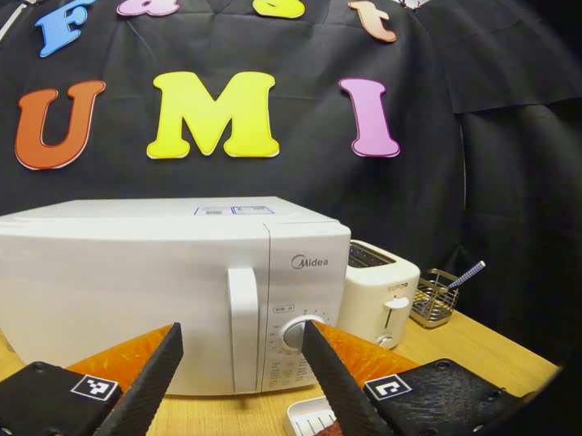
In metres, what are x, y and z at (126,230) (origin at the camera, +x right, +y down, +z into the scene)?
(-0.118, 0.011, 0.159)

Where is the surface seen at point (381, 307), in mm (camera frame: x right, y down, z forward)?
(113, 122, 286)

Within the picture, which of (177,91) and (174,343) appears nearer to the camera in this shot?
(174,343)

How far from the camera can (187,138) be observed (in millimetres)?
555

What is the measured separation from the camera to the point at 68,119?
17.13 inches

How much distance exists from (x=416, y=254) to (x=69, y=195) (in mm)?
981

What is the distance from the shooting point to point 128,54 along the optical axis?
0.471 metres

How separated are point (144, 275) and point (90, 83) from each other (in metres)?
0.679

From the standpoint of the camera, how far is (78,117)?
446 mm

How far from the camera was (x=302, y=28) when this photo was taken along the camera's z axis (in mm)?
617

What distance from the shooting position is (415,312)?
0.417m

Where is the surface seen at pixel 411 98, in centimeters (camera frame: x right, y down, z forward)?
(41.5, -43.4, 70.6)

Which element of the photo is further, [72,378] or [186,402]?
[186,402]

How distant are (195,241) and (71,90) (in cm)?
70.1

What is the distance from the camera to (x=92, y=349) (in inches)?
6.28

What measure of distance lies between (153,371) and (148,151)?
57.9cm

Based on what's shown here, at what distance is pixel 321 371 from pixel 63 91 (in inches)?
33.14

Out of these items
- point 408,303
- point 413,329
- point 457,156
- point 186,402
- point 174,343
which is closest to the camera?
point 174,343

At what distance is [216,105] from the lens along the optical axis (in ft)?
1.860

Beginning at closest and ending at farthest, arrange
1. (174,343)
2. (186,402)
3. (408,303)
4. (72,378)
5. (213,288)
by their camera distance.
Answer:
1. (72,378)
2. (174,343)
3. (213,288)
4. (186,402)
5. (408,303)

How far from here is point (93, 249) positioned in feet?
0.485

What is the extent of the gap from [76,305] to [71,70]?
750mm

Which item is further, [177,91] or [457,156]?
[457,156]
